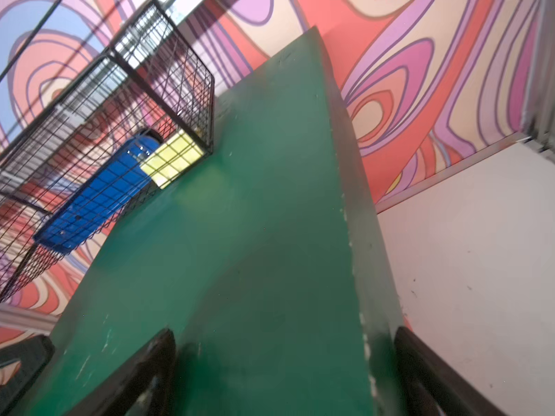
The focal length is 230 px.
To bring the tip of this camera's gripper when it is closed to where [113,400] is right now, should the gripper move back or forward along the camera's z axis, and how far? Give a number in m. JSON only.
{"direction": "back", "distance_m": 0.030}

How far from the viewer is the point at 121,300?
168 millimetres

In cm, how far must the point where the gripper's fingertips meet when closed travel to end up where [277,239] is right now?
4.0

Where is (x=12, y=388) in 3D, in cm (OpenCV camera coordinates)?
(-16.5, 10.5, 15.2)

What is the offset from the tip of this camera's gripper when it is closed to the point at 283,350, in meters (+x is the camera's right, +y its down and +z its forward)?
(-0.002, -0.005, -0.016)

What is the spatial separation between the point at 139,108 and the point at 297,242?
14.32 inches

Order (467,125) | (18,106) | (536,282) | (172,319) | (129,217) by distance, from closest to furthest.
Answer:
(172,319) < (129,217) < (536,282) < (18,106) < (467,125)

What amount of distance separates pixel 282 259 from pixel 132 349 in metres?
0.096

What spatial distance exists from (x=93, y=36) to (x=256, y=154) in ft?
0.969

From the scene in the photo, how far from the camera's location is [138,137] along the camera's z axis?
229 millimetres

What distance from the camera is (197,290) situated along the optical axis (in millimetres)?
123

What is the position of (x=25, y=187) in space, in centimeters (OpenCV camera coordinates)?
(-43.0, -3.2, 41.6)

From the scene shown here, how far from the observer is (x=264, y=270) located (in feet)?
0.345

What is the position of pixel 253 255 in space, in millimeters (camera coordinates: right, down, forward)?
(-11, 22, 114)

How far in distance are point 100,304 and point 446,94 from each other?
0.513 m

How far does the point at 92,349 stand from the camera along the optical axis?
0.492ft

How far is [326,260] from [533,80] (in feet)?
1.650

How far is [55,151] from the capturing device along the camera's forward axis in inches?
14.49

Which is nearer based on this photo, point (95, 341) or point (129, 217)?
point (95, 341)

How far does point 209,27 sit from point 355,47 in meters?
0.197

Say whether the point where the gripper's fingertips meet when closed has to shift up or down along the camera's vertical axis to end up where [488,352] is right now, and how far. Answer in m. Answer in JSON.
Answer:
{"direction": "down", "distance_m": 0.125}

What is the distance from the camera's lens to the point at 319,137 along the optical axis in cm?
14.0

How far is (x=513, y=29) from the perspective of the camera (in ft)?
1.026

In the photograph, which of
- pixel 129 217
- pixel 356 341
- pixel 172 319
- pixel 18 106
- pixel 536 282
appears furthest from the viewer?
pixel 18 106

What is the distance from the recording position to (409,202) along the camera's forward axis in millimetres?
468

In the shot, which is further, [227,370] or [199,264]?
[199,264]
